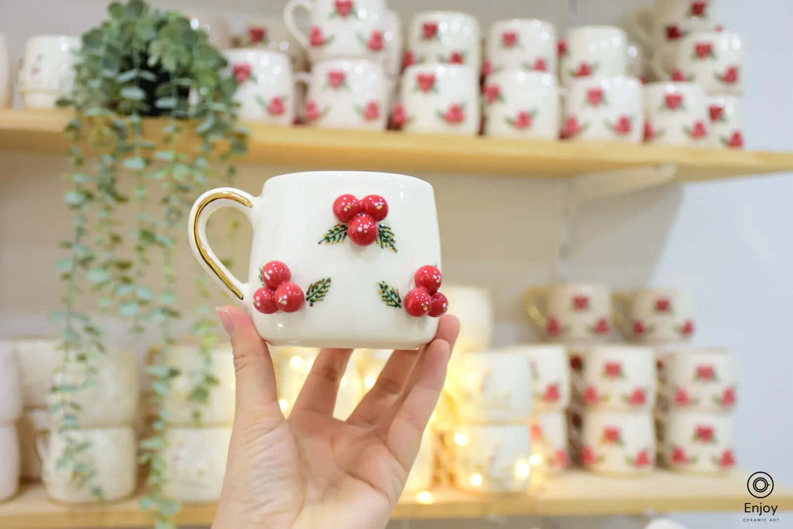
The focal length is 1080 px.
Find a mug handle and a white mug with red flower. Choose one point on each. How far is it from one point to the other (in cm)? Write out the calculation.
Mug handle: pixel (201, 234), depth ≈ 54.7 cm
White mug with red flower: pixel (333, 259), depth ≈ 51.5 cm
Offset across the image ≈ 7.0 cm
Depth offset = 54.7 − 51.5 = 3.2 cm
Straight-line distance = √(offset across the image² + depth offset²) = √(7.0² + 3.2²) = 7.7 cm
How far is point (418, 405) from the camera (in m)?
0.573
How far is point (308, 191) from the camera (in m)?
0.521
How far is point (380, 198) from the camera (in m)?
0.517
